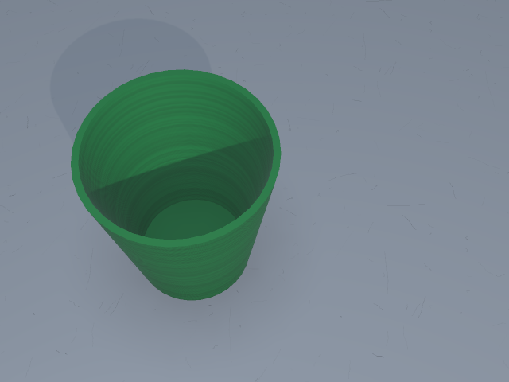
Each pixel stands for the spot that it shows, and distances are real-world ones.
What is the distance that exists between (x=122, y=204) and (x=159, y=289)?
0.048 m

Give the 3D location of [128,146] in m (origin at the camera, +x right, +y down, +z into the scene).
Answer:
(-0.058, -0.020, 0.299)

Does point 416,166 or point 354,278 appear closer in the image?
point 354,278

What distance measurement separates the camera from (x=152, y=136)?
1.003ft

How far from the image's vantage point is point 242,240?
0.268m

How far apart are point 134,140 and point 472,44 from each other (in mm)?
236

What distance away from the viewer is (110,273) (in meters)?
0.336

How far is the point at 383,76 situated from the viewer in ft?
1.314

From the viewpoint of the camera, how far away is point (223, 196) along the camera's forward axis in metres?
0.343

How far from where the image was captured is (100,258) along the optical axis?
0.340 m

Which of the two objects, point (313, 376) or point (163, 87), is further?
point (313, 376)

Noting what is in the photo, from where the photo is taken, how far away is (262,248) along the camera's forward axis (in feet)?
1.126

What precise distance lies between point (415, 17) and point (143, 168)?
0.219m

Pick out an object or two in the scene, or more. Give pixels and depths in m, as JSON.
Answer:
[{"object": "cup", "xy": [179, 177], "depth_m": 0.336}]

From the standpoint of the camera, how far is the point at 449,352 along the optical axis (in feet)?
1.039

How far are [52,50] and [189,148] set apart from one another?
14.9 centimetres

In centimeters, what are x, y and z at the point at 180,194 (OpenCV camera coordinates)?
(-4.0, 0.2, 34.7)
